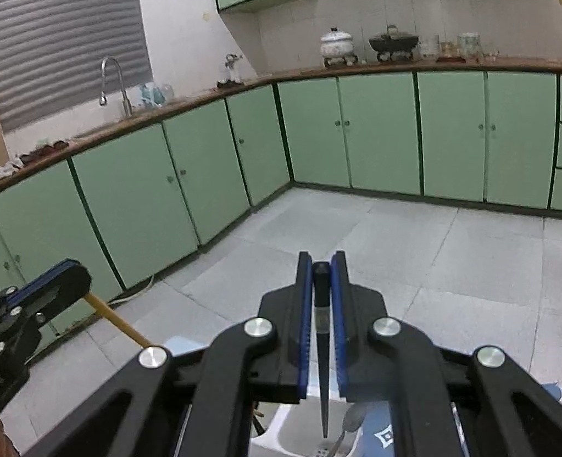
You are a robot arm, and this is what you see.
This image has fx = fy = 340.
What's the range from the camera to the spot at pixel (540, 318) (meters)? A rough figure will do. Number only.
0.9
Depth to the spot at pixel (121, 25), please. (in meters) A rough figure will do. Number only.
1.7
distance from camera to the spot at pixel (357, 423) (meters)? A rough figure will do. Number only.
0.3
